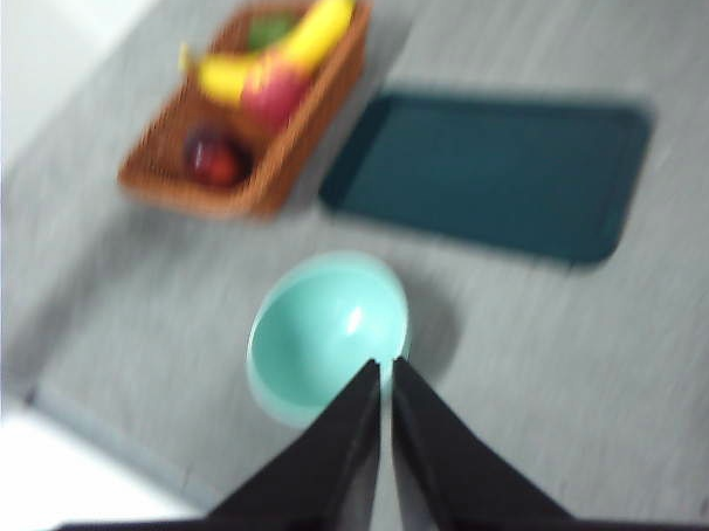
### Left or right of the claw is the dark tray at pixel x=534, y=177?
right

### Left or right of the claw is the bowl at pixel x=334, y=314?
left

### How far does the arm still need to advance before the fingertips are even with the dark tray at pixel x=534, y=177, in cm?
31.7 cm

### If the hand keeps moving straight where it points, how far until the fingertips are level with the bowl at pixel x=334, y=314, in cm?
27.2 cm

